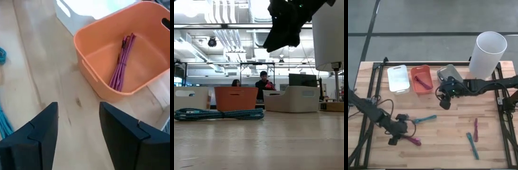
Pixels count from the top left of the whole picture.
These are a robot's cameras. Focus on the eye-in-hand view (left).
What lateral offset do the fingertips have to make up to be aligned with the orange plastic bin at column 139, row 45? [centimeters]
For the orange plastic bin at column 139, row 45: 15.4 centimeters right.
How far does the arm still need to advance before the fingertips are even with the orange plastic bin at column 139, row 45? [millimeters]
Still 267 millimeters.
